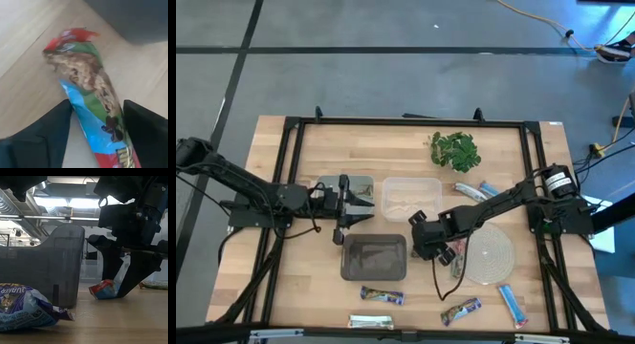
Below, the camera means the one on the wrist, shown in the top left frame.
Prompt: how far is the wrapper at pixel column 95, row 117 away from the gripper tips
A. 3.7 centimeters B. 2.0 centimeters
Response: B

